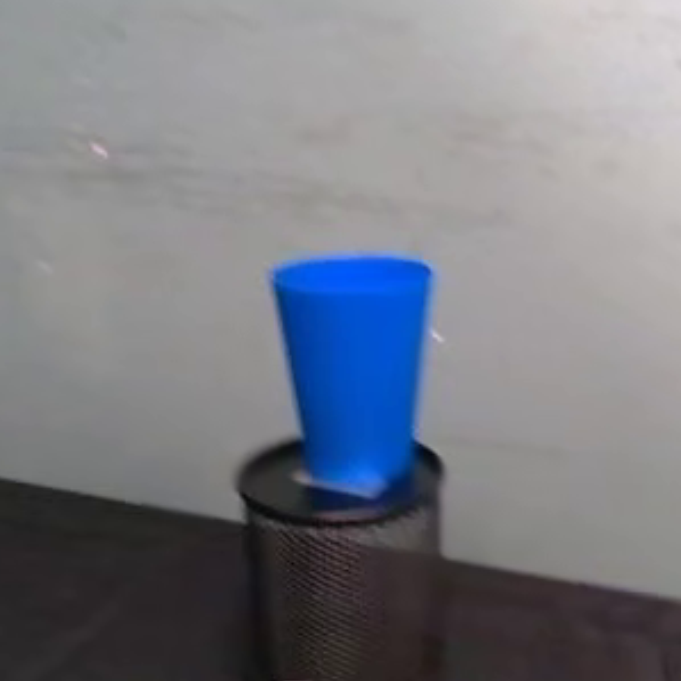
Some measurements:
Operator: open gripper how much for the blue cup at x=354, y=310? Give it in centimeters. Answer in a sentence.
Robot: Side to side, the width of the blue cup at x=354, y=310 is about 4.8 centimeters.
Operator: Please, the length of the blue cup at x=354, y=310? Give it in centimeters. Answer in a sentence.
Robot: The overall length of the blue cup at x=354, y=310 works out to 9.8 centimeters.
